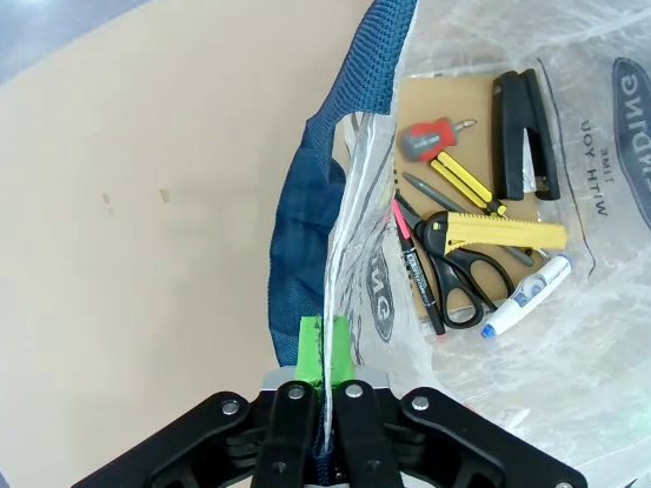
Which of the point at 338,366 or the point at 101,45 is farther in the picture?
the point at 101,45

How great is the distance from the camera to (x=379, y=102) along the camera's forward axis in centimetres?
11.8

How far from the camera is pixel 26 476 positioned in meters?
0.373

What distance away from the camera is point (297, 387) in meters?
0.111

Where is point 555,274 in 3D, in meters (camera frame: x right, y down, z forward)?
(0.197, 0.026, 0.329)

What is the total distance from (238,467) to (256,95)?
322 mm

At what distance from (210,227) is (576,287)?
0.325 meters

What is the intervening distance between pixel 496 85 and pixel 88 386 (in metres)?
0.487

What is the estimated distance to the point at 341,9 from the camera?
35.4cm

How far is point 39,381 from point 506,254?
0.485 meters

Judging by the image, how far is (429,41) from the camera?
332 millimetres

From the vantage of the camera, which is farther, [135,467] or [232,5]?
[232,5]

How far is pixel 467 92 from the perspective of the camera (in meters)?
0.360

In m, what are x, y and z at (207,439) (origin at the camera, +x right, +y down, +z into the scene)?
(-0.028, 0.047, 0.092)

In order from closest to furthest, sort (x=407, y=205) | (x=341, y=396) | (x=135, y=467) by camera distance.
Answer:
(x=135, y=467)
(x=341, y=396)
(x=407, y=205)

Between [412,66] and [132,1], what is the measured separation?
130.7 cm

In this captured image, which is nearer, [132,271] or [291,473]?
[291,473]

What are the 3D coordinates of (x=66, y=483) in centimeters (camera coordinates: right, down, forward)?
(-30.1, 28.1, 37.6)

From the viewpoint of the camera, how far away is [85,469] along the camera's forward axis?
376 millimetres

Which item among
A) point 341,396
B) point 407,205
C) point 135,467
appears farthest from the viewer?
point 407,205

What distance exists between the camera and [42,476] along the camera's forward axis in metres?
0.374

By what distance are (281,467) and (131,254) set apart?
0.330 metres

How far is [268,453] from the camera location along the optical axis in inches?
3.35
